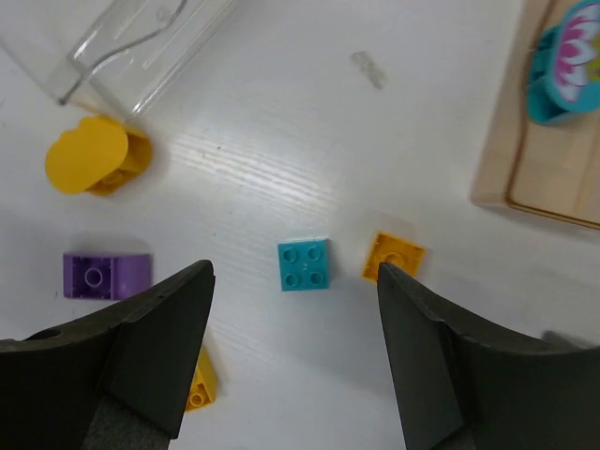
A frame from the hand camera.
Estimate the cyan square brick's real width, not how big it looks in the image. (in millimetres) Format: JSON -> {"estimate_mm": 33}
How much distance separates the camera from the tan tub in millimetres? Format: JSON -> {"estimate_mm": 241}
Based on this photo, what's the distance between the tan tub at [500, 159] and the cyan square brick at [304, 264] in millimetres? Format: JSON -> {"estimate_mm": 146}
